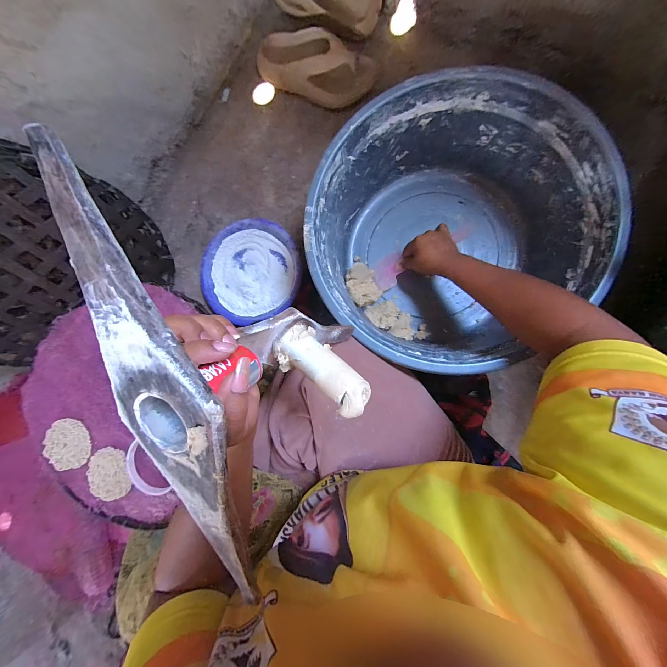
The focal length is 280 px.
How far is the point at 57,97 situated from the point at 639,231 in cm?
105.8

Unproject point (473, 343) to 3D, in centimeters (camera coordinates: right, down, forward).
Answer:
(27.0, 1.9, 54.3)

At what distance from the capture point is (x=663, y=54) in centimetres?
41.5

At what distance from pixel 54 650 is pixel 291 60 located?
142.5 cm

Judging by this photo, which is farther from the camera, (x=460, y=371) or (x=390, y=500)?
(x=460, y=371)

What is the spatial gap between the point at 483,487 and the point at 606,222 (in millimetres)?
384

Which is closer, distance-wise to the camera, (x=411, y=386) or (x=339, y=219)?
(x=411, y=386)

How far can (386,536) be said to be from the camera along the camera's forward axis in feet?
0.79

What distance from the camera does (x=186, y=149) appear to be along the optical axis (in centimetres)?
63.5

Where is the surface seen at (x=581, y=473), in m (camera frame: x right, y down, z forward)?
(0.161, 0.090, 0.182)

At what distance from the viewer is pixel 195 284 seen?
0.65m

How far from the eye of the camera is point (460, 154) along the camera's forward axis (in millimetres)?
508

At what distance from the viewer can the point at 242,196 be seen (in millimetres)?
631

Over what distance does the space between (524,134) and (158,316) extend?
553 mm

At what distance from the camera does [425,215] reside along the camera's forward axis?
550 millimetres

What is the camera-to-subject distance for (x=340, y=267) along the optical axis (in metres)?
0.53

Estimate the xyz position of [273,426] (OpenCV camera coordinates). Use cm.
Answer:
(-9.7, 15.0, 45.6)

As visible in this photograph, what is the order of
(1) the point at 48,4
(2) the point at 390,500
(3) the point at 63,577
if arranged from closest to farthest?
1. (2) the point at 390,500
2. (1) the point at 48,4
3. (3) the point at 63,577

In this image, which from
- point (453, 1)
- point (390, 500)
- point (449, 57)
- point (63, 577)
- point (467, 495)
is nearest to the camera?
point (467, 495)

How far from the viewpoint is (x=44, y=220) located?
1.519ft

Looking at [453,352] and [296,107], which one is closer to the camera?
[453,352]

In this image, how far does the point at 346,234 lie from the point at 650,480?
511mm

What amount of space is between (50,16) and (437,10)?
24.17 inches
